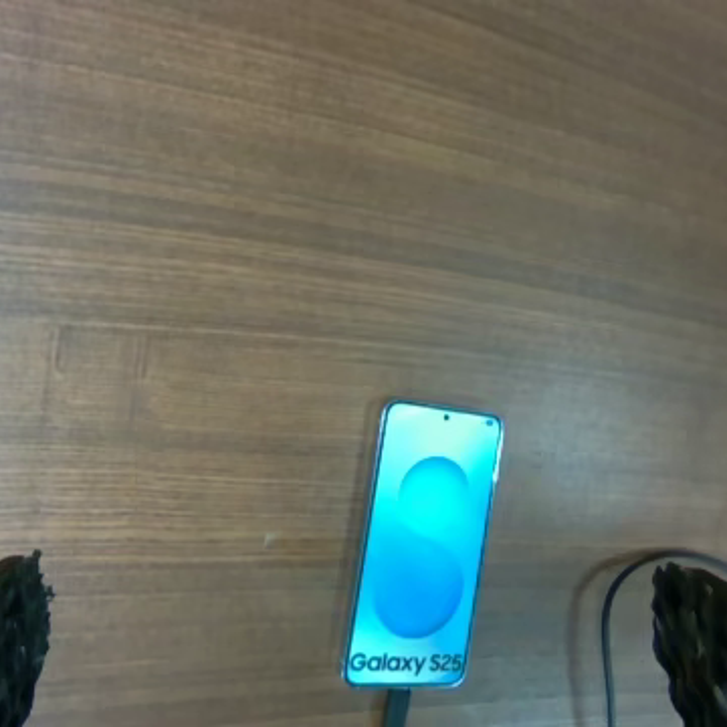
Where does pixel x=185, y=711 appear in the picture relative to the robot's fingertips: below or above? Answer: Below
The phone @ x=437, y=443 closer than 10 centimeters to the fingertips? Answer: No
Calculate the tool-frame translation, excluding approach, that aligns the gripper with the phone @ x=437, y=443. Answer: Right 3.8 centimeters / down 11.5 centimeters
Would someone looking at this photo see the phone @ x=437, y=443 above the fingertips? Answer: Yes
